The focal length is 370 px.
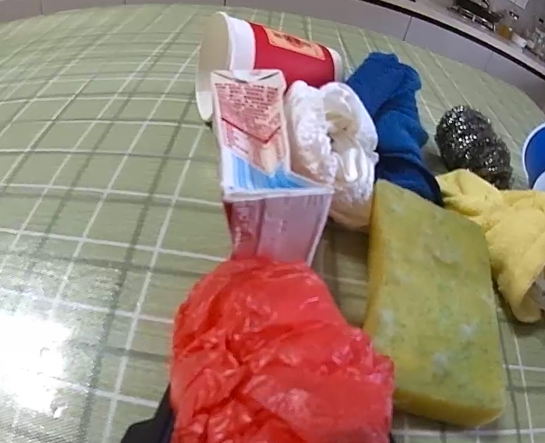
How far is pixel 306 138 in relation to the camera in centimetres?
14.9

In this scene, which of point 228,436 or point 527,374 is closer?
point 228,436

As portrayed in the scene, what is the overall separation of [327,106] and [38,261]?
0.470 ft

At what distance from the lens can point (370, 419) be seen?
2.87 inches

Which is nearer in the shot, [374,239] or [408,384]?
[408,384]

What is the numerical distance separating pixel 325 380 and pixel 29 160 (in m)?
0.199

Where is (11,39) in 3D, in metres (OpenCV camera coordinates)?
(-0.319, -0.256, 0.344)

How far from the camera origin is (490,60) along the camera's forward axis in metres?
1.403

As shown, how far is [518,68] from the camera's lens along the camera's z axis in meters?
1.392

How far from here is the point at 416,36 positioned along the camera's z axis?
4.579 feet

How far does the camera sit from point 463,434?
115mm

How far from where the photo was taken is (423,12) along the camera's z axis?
1314mm

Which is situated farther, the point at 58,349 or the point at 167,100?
the point at 167,100

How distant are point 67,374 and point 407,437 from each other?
126 millimetres

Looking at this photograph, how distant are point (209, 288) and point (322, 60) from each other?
6.52 inches

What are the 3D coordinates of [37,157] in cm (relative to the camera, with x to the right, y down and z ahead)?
(-13.5, -4.4, 18.3)

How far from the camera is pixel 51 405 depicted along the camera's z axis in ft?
0.314
